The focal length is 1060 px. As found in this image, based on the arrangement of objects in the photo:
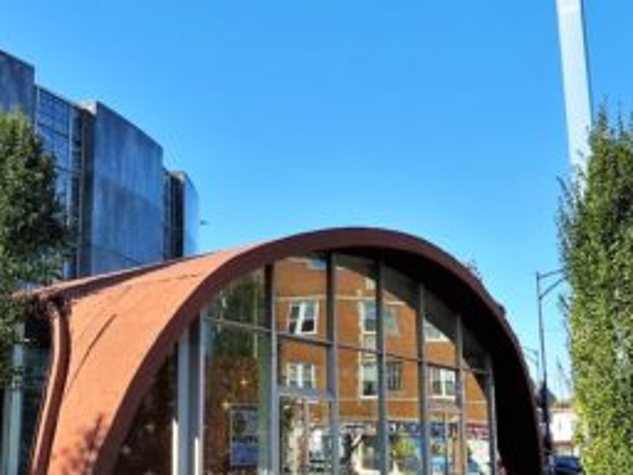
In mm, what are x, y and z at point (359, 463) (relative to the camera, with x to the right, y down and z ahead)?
(721, 3932, 18957)

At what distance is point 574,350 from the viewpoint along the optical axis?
14131mm

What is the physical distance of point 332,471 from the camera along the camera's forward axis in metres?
18.1

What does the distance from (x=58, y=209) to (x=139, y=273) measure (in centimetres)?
164

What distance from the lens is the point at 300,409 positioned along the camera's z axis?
17.5 metres

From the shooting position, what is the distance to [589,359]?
1389cm

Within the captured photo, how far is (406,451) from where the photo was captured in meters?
20.6

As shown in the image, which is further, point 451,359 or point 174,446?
point 451,359

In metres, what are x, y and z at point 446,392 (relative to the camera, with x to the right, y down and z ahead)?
(2.59, 3.11, 22.13)

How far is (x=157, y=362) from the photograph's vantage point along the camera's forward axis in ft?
44.3

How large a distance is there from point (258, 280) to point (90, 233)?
64.7 ft

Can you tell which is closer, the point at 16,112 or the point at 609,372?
the point at 609,372

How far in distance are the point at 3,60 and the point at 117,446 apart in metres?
20.3

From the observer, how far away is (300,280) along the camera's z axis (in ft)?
57.9

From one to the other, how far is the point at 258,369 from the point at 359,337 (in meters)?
3.11

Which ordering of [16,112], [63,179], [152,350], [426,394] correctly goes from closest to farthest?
[152,350]
[16,112]
[426,394]
[63,179]

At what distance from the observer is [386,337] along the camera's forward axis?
2015cm

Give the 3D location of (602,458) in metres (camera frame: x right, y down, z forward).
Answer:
(3.47, 2.69, 13.62)

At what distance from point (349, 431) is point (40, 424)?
20.3ft

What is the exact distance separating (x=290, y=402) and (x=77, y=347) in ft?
12.4

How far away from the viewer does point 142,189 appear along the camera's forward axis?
129 feet

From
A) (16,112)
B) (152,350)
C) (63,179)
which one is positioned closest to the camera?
(152,350)
